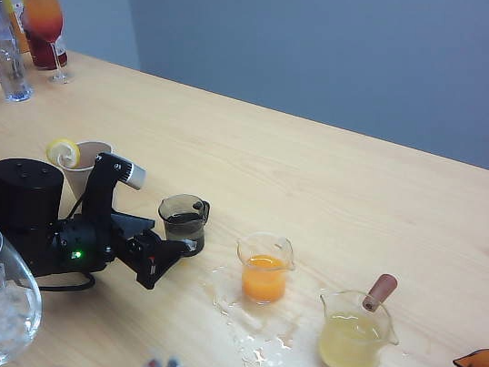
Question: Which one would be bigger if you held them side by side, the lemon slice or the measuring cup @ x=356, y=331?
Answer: measuring cup

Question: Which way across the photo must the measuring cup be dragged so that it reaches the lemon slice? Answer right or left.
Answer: left

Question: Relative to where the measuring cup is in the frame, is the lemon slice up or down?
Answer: up

